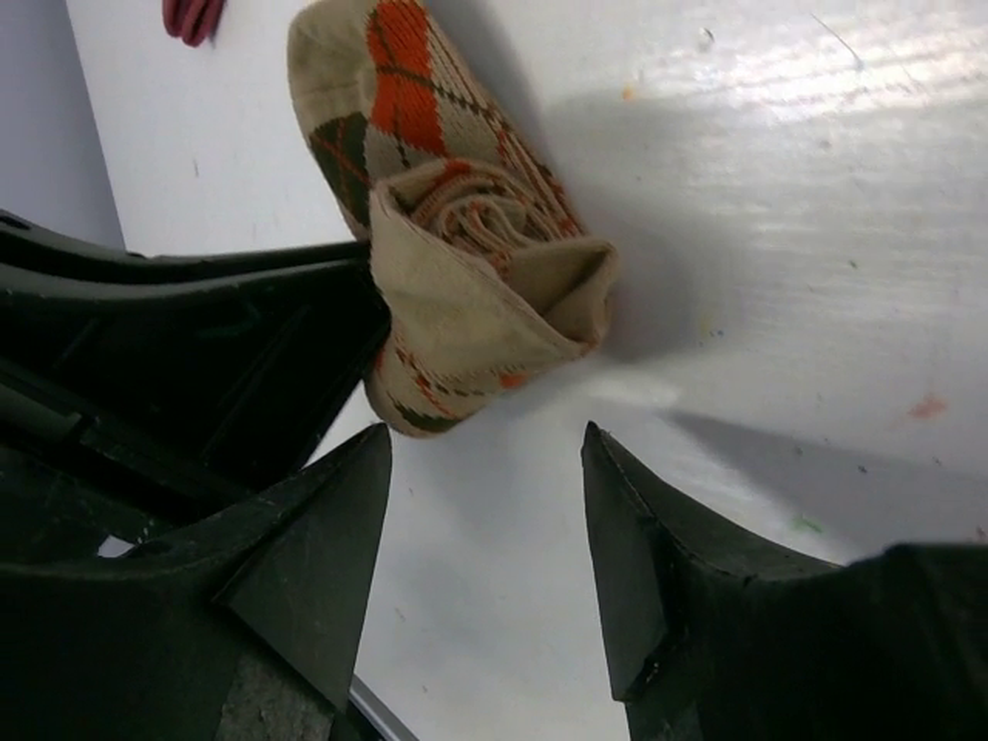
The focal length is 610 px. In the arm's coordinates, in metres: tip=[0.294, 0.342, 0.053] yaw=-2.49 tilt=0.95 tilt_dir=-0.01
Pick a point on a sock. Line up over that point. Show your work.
Sock: pixel (491, 278)
Going straight down, the gripper lands at: (592, 399)
Offset right in the image: about 0.013 m, ignoring height (the point only appears left of the landing spot because of the viewpoint)
Offset up in the image: about 0.043 m
Image right, in the arm's axes = (cos(yaw), sin(yaw)) = (cos(-2.49), sin(-2.49)) = (-0.795, -0.606)
Image up, in the arm's axes = (-sin(yaw), cos(yaw)) = (0.606, -0.795)
Move = offset right * image right + offset up * image up = 0.013 * (-0.795, -0.606) + 0.043 * (0.606, -0.795) = (0.016, -0.042) m
Target = tip + move = (0.294, 0.342) + (0.016, -0.042) = (0.310, 0.300) m
Distance to move = sqrt(0.016^2 + (-0.042)^2) = 0.045 m
Lined up to begin with (within 0.02 m)? 0.045 >= 0.02, so no
